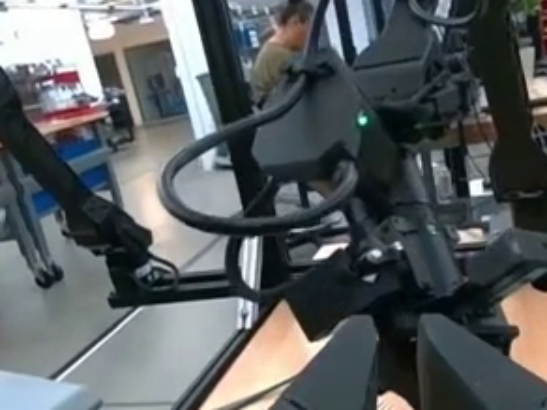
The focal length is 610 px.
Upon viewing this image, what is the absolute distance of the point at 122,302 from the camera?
3.057 ft

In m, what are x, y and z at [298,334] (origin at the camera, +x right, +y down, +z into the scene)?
(0.031, 0.152, 0.718)

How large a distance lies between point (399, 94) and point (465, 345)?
308 mm

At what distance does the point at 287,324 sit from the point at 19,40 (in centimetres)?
475.6

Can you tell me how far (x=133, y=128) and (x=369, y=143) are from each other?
5.253 metres

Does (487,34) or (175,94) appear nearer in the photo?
(487,34)

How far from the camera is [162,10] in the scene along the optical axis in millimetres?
5242

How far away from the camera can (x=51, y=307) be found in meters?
3.245

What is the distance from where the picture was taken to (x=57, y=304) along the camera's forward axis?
10.686 ft

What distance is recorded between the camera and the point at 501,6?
1.895ft

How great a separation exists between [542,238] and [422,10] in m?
0.204

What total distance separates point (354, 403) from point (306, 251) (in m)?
0.852

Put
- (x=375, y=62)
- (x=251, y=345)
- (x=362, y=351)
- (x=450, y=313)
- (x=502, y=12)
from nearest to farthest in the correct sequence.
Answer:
(x=362, y=351)
(x=450, y=313)
(x=375, y=62)
(x=502, y=12)
(x=251, y=345)

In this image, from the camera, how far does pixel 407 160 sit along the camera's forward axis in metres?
0.364

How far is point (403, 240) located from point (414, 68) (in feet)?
0.389

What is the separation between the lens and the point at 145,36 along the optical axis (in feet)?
17.281

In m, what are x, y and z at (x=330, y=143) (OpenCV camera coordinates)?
(0.031, -0.032, 0.320)

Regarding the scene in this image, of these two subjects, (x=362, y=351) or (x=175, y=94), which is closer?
(x=362, y=351)

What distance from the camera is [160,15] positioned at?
5265 millimetres

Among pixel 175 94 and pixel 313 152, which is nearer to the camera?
pixel 313 152

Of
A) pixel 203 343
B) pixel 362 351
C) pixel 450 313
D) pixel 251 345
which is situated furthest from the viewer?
pixel 203 343

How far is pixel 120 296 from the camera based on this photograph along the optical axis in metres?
0.932

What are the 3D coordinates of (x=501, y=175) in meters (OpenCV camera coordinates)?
(0.274, -0.037, 0.714)
